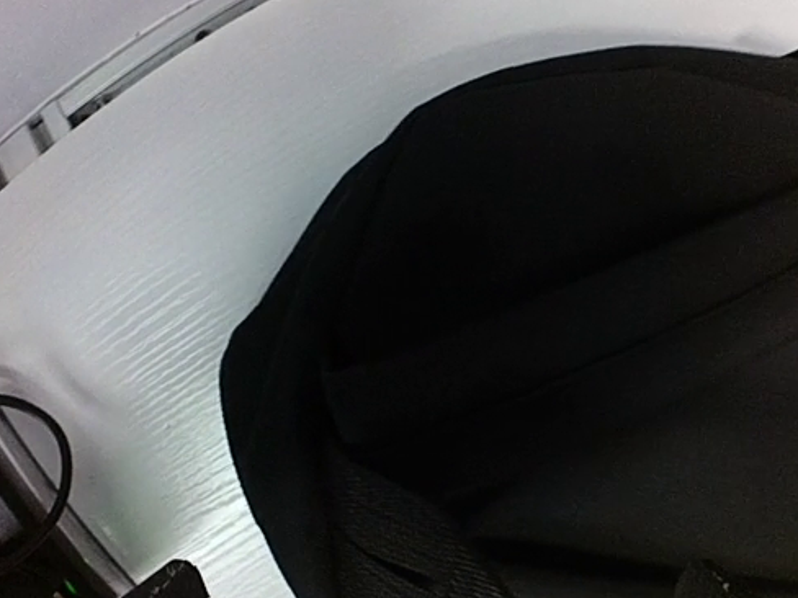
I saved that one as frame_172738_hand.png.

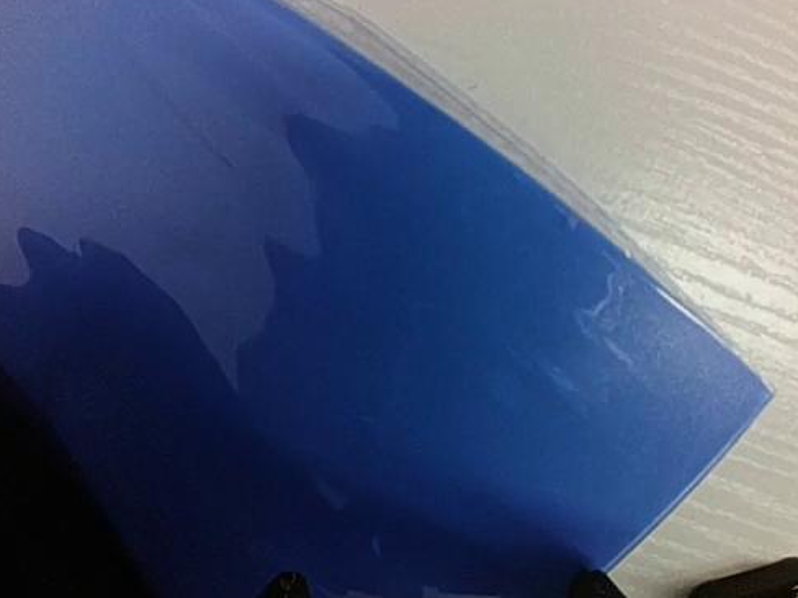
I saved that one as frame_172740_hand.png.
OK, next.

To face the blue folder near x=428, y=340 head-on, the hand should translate 0 centimetres left and 4 centimetres up.
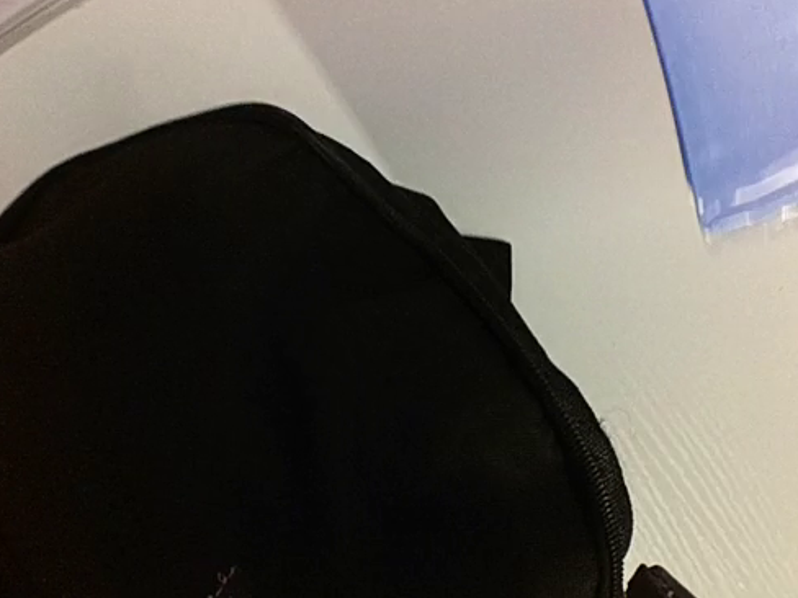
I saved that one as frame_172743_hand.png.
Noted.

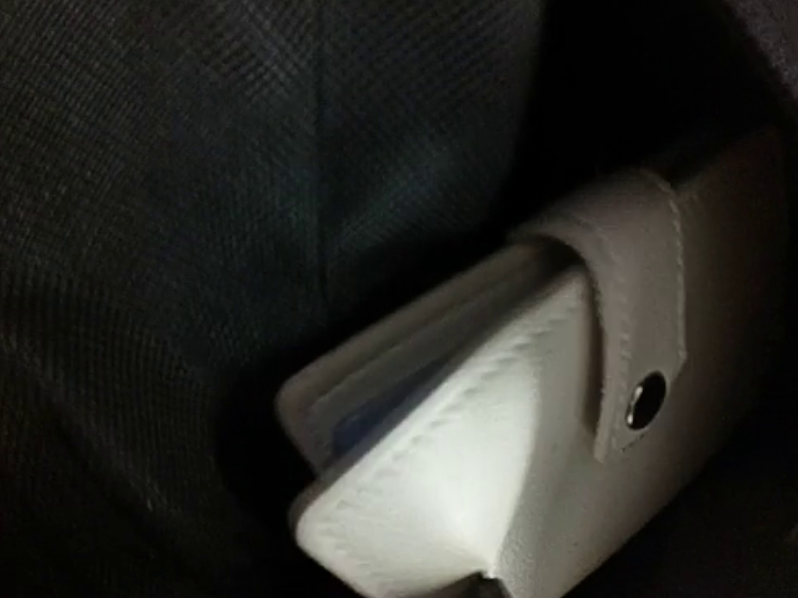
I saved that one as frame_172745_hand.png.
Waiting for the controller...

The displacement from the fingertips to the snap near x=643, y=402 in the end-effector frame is 3 centimetres right, 4 centimetres up and 1 centimetre forward.
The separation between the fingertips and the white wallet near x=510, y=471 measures 4 centimetres.
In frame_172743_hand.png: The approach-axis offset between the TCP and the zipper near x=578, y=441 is 5 centimetres.
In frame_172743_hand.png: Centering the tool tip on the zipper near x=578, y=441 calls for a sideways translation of 3 centimetres right.
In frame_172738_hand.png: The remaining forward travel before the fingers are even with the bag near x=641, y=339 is 10 centimetres.
